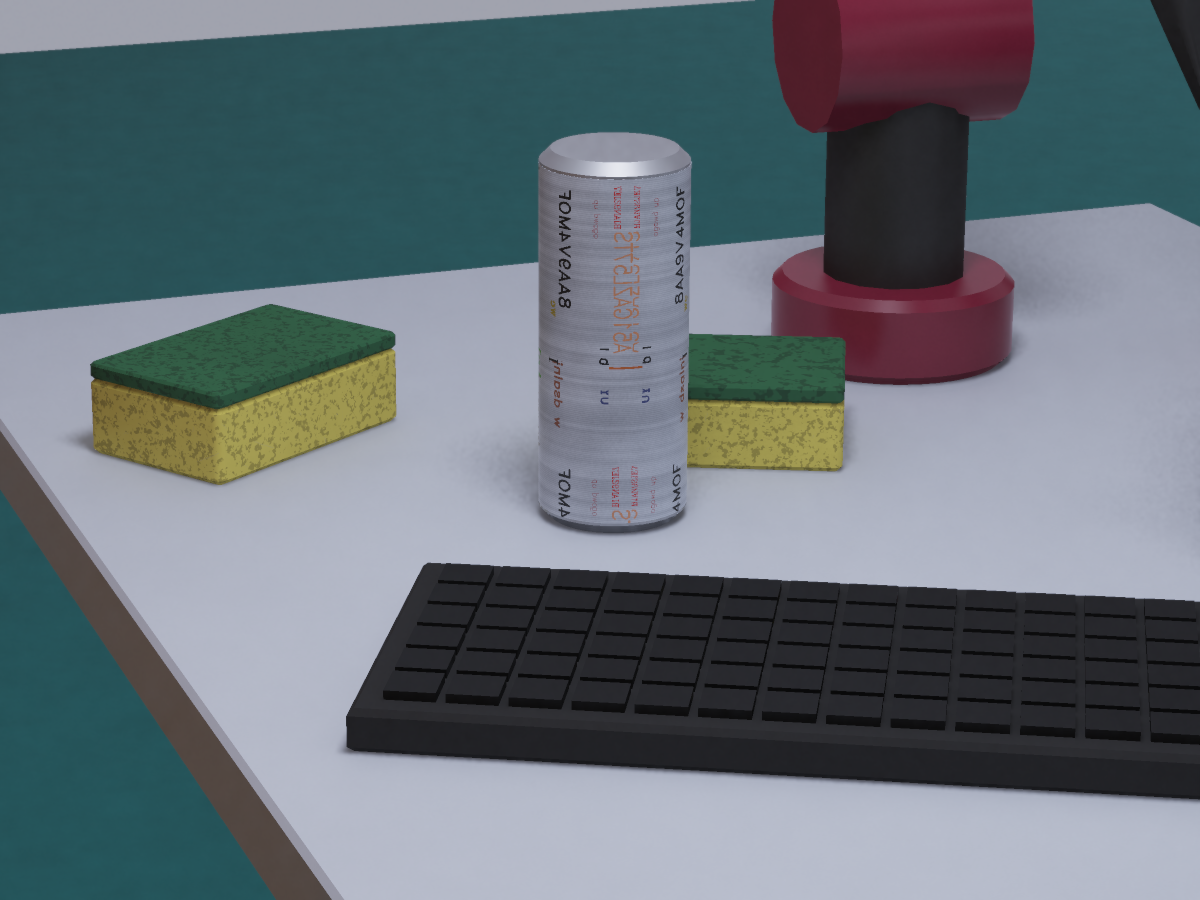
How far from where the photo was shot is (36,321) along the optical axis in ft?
4.831

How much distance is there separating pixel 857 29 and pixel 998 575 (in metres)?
0.264

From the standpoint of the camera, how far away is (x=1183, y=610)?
3.641 ft

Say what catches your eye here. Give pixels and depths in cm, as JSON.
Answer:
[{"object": "keyboard", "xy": [790, 679], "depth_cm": 105.3}]

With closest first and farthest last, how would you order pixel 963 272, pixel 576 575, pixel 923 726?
pixel 923 726, pixel 576 575, pixel 963 272

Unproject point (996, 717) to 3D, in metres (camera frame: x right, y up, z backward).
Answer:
(0.117, -0.079, -1.026)

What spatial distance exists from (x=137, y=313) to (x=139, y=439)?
0.672 ft

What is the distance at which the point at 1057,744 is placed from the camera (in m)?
1.014

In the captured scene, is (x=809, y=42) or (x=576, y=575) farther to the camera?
(x=809, y=42)

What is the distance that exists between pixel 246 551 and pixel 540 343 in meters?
0.126

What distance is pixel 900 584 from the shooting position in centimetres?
117.9

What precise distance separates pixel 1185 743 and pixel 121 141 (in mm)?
4104

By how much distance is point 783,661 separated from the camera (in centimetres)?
106.7

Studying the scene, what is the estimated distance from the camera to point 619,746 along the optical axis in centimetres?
102.8

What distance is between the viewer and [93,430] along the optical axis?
4.277 ft

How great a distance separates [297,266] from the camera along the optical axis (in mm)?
4361

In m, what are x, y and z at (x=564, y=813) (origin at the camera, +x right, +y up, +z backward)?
(-0.010, -0.105, -1.000)

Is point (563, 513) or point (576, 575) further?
point (563, 513)
